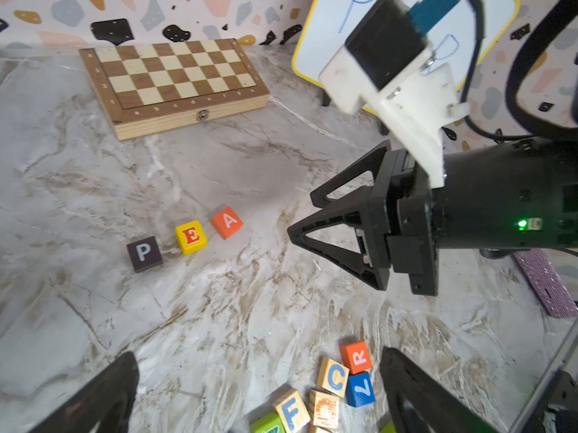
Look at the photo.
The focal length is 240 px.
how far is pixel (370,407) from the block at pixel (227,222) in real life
273 mm or so.
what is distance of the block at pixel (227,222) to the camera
Somewhere near 301 mm.
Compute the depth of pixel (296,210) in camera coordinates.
The camera is 370 mm from pixel (296,210).
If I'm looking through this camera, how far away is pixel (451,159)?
It's roughly 158 mm from the lens.
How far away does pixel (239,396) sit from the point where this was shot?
246 mm from the camera.
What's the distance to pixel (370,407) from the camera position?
Roughly 300 mm.
